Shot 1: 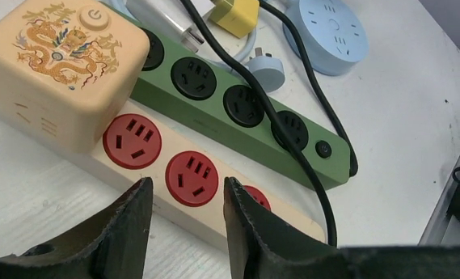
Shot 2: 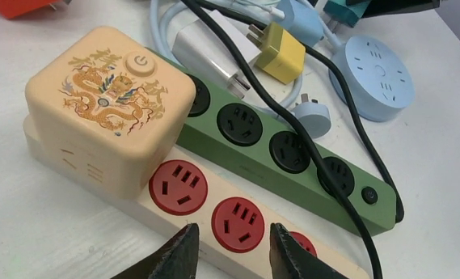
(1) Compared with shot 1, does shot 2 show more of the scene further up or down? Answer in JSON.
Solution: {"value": "up"}
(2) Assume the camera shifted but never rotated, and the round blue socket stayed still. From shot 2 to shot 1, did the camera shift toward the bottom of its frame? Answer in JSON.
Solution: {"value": "yes"}
